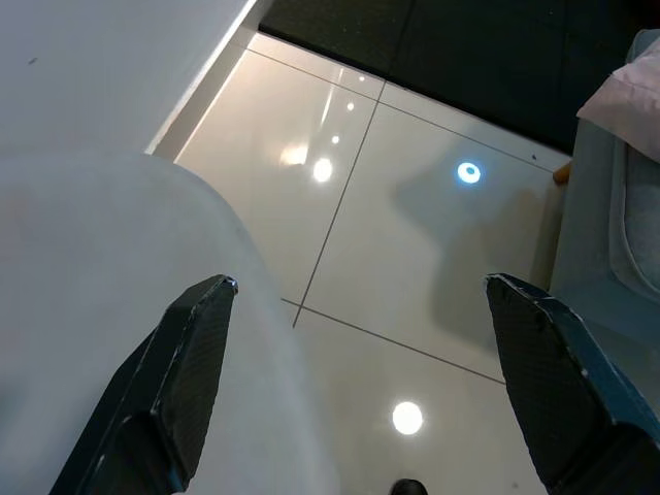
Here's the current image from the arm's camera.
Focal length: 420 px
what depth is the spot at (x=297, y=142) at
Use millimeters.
Close to 1031 millimeters.
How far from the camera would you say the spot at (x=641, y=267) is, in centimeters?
About 58.0 centimeters.
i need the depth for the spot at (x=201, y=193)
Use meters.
It's about 0.438 meters away.
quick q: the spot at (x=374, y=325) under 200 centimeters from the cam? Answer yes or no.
Yes
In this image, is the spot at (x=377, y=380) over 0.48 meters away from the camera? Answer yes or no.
Yes
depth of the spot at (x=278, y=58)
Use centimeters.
Estimated at 113.8 centimeters.
